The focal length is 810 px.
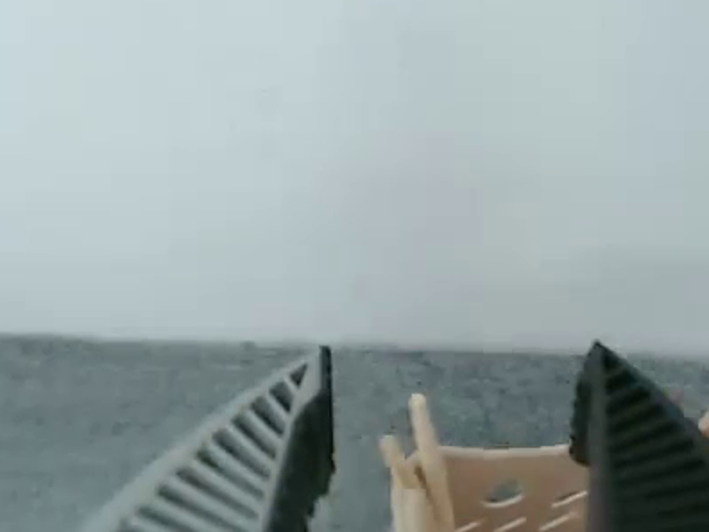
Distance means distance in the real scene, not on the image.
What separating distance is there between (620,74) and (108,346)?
0.28m

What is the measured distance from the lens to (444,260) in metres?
0.39

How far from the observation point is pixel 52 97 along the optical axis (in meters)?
0.31

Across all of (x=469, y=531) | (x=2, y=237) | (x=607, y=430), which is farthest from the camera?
(x=2, y=237)

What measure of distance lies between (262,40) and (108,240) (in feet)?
0.41

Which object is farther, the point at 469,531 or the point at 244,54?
the point at 244,54

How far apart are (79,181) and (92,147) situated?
0.02 metres

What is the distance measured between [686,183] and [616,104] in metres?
0.06

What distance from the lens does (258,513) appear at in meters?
0.09

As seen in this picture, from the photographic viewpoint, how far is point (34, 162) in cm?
33.1

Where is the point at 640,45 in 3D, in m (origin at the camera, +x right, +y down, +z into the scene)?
(0.111, -0.086, 0.309)

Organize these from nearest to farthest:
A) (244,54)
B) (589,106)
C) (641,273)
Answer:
(244,54)
(589,106)
(641,273)

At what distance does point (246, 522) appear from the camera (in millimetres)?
93

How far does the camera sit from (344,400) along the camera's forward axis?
1.396 feet

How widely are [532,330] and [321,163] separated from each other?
165 millimetres

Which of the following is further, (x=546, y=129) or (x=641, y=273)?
(x=641, y=273)

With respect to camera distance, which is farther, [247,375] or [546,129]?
[247,375]

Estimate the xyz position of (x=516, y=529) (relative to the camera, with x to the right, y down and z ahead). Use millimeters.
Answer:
(51, 83, 257)

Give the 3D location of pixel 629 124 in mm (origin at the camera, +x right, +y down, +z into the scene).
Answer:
(116, -60, 336)

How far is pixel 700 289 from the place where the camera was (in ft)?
1.37

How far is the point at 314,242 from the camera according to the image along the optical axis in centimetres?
37.5

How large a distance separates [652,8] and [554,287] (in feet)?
0.52

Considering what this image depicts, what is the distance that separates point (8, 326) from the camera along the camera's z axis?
40.4 cm
